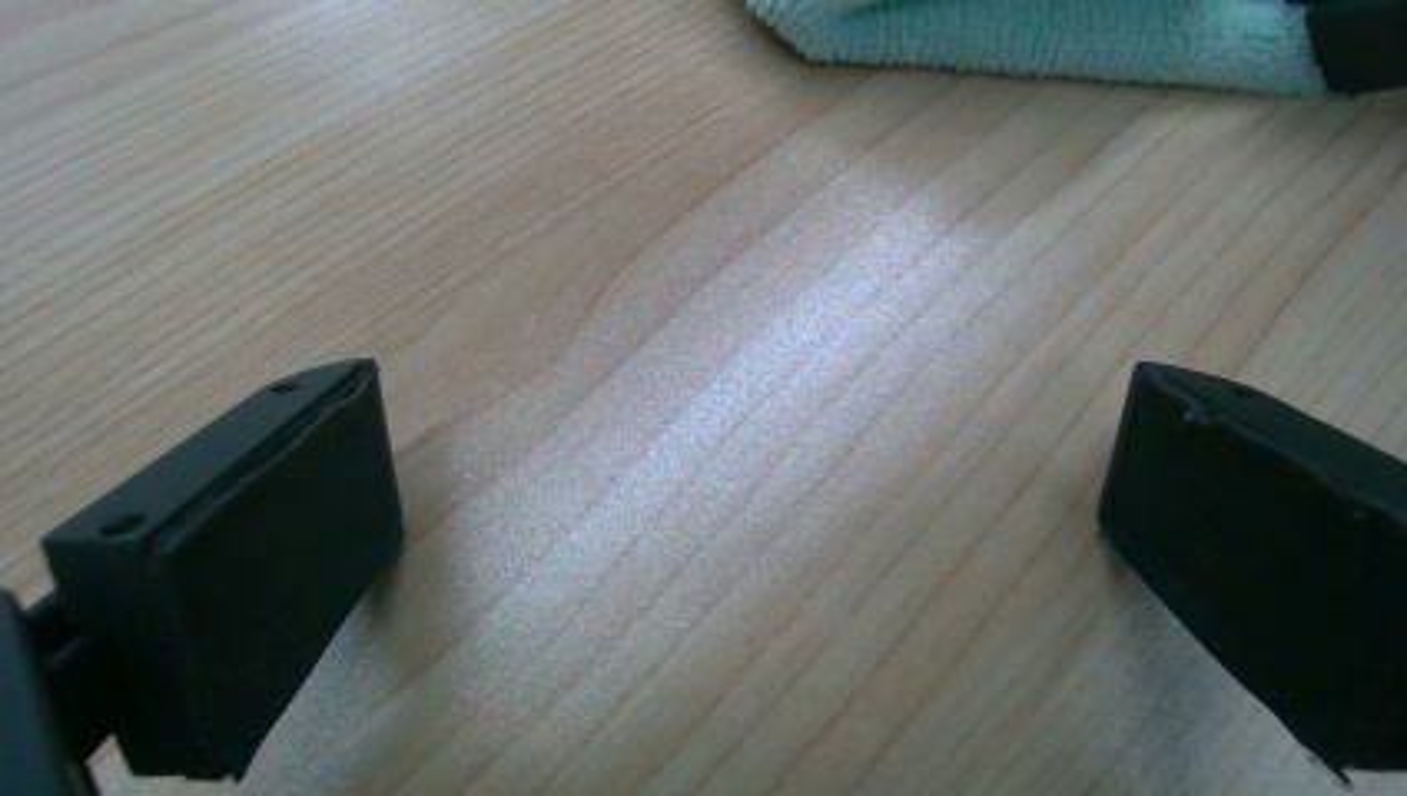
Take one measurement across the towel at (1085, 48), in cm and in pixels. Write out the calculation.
Actual span ≈ 8.9 cm
Opposite edges: (798, 48), (1322, 48)
Span in pixels = 1322 − 798 = 524 px
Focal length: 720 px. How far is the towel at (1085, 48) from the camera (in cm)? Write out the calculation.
Distance from the camera = focal length × actual span / span in pixels = 720 × 8.9 / 524 = 12.2 cm
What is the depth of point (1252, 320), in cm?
10.9
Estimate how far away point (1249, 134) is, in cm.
12.3
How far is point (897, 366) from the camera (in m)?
0.106
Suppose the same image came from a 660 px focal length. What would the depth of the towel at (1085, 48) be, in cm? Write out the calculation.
Distance from the camera = focal length × actual span / span in pixels = 660 × 8.9 / 524 = 11.2 cm
